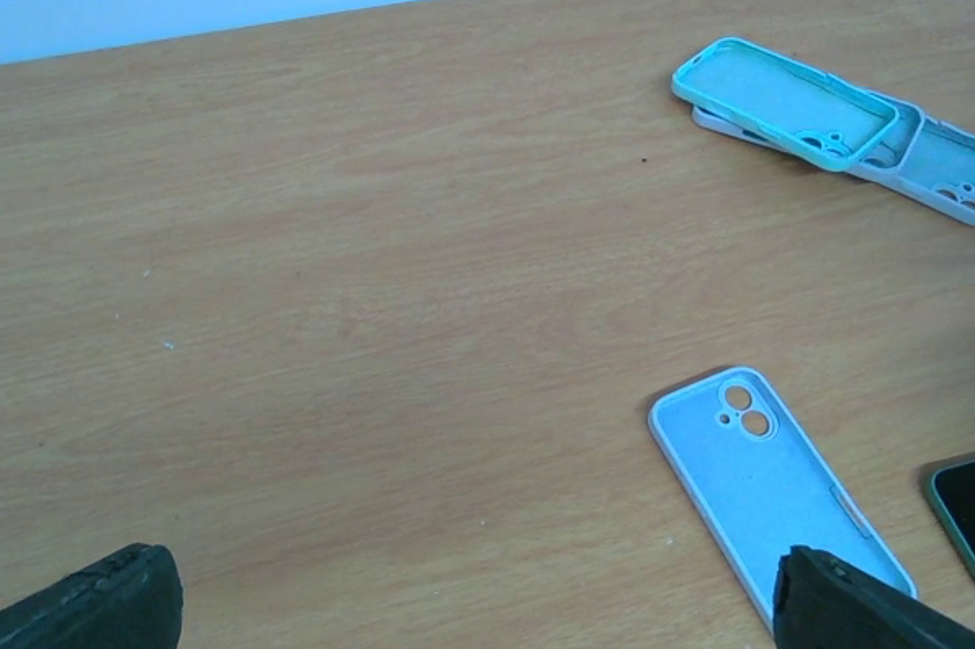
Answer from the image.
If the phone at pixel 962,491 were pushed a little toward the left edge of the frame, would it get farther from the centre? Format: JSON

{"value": "no"}

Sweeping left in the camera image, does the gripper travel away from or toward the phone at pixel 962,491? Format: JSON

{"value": "away from"}

